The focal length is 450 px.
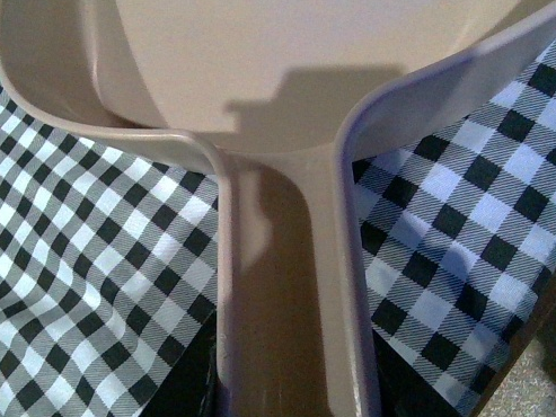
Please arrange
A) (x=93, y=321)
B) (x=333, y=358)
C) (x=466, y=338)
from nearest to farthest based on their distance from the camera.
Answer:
(x=333, y=358) → (x=466, y=338) → (x=93, y=321)

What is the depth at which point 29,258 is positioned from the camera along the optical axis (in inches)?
8.67

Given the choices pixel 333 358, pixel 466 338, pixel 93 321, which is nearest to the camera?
pixel 333 358

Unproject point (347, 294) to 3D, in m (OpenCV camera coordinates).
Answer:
(0.012, 0.015, 0.081)

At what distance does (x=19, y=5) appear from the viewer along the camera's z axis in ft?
0.603

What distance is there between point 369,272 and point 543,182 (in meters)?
0.068

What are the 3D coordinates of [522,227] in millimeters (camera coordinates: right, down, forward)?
(86, 7, 164)

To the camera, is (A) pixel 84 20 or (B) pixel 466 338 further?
(A) pixel 84 20

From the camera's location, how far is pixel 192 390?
0.071m

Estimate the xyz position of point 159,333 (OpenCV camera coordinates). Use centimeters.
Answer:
(-4.9, 5.1, 18.0)

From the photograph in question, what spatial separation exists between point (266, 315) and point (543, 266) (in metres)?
0.120

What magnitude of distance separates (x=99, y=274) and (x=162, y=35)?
11.3cm

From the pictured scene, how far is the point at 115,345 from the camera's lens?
186 millimetres

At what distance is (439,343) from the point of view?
157 mm

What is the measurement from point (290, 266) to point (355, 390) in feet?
0.095

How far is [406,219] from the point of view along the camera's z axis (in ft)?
0.547

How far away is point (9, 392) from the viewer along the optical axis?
187mm

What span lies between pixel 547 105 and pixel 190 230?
0.143 meters

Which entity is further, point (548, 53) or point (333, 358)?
point (548, 53)

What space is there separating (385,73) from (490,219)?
64mm

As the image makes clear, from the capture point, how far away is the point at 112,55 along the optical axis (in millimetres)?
206

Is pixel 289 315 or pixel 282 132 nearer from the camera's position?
pixel 289 315

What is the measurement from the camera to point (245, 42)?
0.193m
